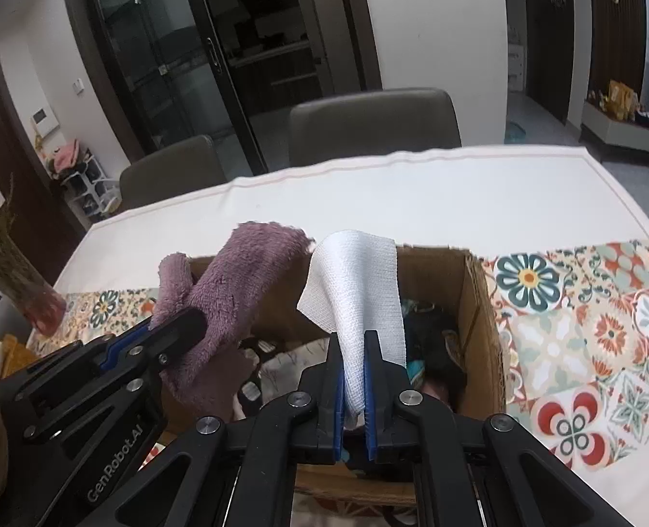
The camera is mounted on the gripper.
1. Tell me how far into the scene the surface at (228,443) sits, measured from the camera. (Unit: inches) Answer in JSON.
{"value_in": 2.6}
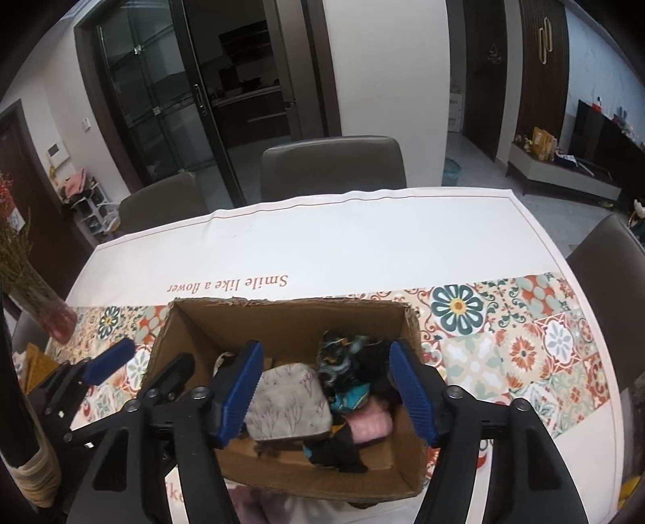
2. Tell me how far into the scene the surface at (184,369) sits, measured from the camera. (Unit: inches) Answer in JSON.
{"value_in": 5.1}
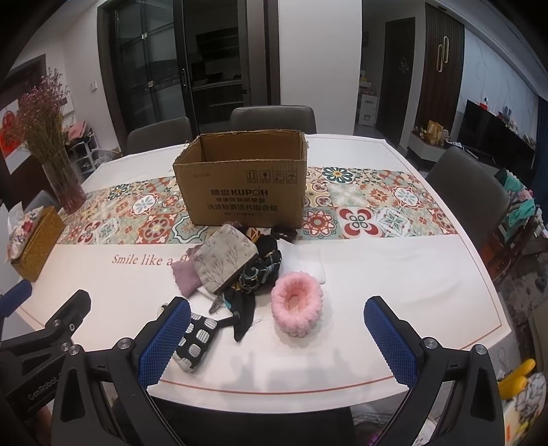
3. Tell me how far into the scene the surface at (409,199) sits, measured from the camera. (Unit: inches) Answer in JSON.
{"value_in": 19.3}
